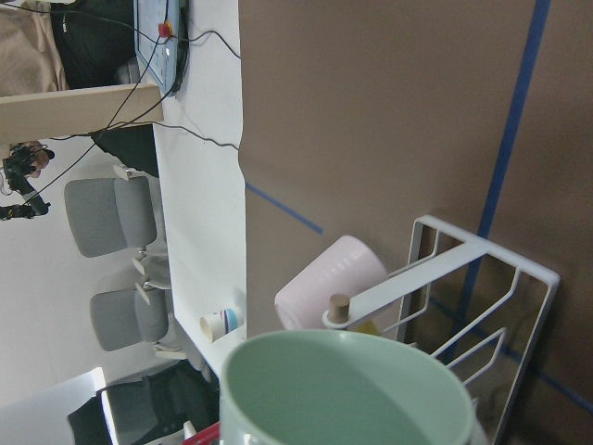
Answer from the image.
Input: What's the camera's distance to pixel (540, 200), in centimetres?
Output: 33.0 cm
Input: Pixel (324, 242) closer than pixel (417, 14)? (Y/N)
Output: N
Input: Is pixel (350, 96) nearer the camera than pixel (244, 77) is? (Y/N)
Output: Y
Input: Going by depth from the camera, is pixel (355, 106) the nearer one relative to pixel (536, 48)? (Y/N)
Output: N
